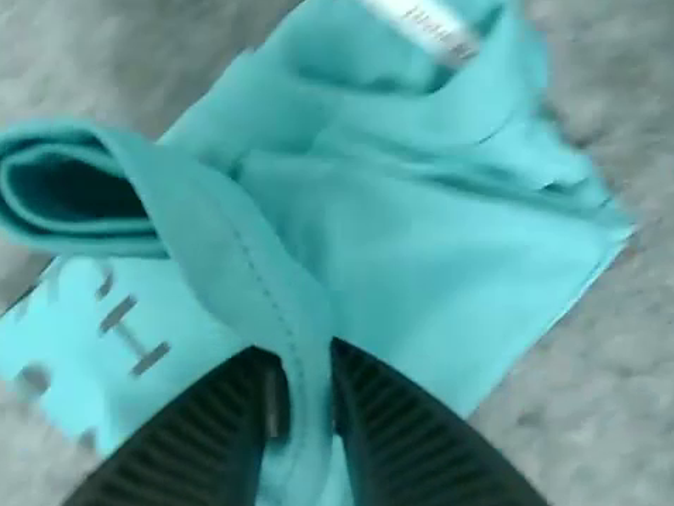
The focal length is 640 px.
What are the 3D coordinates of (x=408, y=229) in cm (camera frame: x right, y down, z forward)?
(1.9, -0.6, 16.7)

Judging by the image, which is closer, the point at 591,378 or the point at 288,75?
the point at 288,75

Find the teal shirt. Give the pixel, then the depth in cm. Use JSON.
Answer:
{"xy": [443, 231], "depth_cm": 16.7}

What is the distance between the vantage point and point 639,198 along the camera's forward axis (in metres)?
0.19

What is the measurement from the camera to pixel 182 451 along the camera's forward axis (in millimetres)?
97

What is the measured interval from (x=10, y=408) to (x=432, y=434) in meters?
0.17

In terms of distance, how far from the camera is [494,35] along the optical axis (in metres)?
0.16

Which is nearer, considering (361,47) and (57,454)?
(361,47)

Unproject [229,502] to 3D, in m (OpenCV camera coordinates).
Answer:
(-0.015, 0.035, 0.090)

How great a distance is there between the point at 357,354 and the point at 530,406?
10.3 centimetres

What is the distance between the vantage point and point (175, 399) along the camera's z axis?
4.25 inches

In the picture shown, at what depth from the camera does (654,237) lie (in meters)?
0.19

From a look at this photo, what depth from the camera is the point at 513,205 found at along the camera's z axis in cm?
16.5

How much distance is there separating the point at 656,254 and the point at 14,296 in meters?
0.20

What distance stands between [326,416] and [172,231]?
49 millimetres

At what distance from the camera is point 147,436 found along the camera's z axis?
0.10m

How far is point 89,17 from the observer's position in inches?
7.49

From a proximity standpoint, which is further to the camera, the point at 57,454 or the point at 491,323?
the point at 57,454
